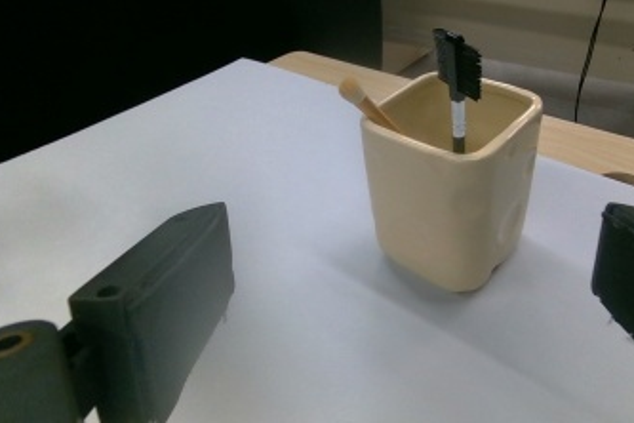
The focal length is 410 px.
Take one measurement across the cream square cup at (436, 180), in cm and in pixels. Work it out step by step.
Real size ≈ 9.7 cm
Endpoints: (366, 172), (528, 191)
Size in pixels = √((528 − 366)² + (191 − 172)²) = 163 px
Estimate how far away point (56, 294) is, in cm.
30.1
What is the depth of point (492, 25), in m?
1.427
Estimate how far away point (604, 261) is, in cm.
8.9
